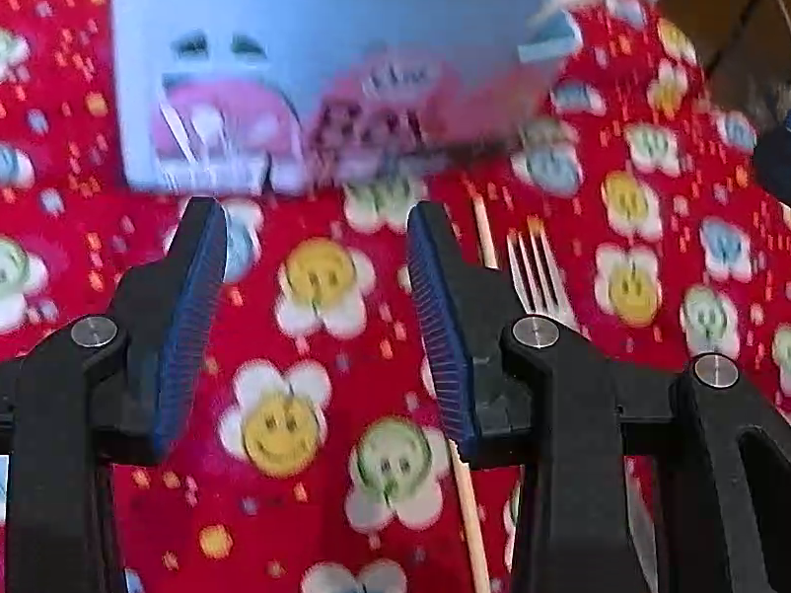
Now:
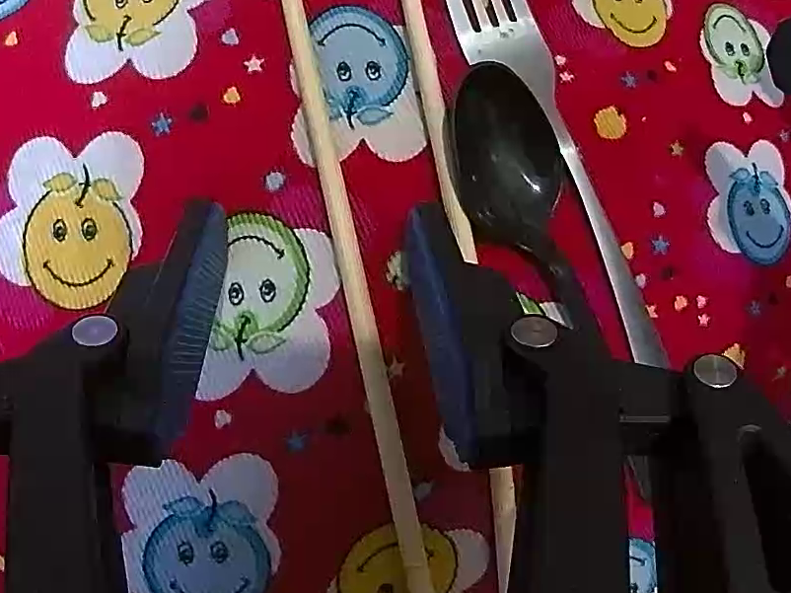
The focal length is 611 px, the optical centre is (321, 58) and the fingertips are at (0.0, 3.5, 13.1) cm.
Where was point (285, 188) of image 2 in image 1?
[418, 409]
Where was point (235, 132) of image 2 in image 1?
[388, 372]
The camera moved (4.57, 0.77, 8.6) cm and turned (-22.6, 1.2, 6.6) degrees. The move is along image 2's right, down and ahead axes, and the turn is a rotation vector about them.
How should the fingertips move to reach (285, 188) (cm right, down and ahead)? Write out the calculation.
Same point in image 1: (418, 409)
Lens distortion: too large to triangulate
Estimated depth ≈ 12.9 cm
Right of the camera = (x − centre x) × depth ÷ focal length = (285 − 321) × 12.9 ÷ 611 = -0.8 cm
Down from the camera = (y − centre y) × depth ÷ focal length = (188 − 58) × 12.9 ÷ 611 = 2.7 cm
From the fingertips = (right, down, depth) − fingertips = (-0.8, 2.7, 12.9) − (0.0, 3.5, 13.1) = (-0.8, -0.8, -0.2) cm
Is that point where the fingertips would close? yes
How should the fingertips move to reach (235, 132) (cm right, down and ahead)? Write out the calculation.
Same point in image 1: (388, 372)
Lens distortion: too large to triangulate
Estimated depth ≈ 13.3 cm
Right of the camera = (x − centre x) × depth ÷ focal length = (235 − 321) × 13.3 ÷ 611 = -1.9 cm
Down from the camera = (y − centre y) × depth ÷ focal length = (132 − 58) × 13.3 ÷ 611 = 1.6 cm
From the fingertips = (right, down, depth) − fingertips = (-1.9, 1.6, 13.3) − (0.0, 3.5, 13.1) = (-1.9, -1.9, 0.2) cm
Is that point where the fingertips would close? maybe
